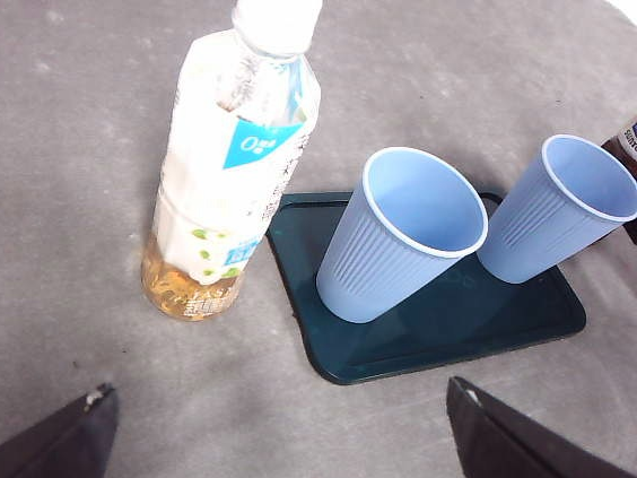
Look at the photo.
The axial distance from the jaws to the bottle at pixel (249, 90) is 10.8cm.
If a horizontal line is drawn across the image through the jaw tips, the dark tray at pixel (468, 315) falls above it.
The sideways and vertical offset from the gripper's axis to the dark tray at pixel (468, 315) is 14.5cm to the right and 10.4cm down.
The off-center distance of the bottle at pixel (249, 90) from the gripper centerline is 1.5cm to the left.
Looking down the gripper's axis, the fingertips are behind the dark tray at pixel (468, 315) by 26.6cm.
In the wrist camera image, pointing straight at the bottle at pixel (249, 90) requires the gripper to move up.
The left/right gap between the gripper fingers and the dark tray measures 14.5cm to the right.
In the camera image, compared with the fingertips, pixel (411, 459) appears lower.
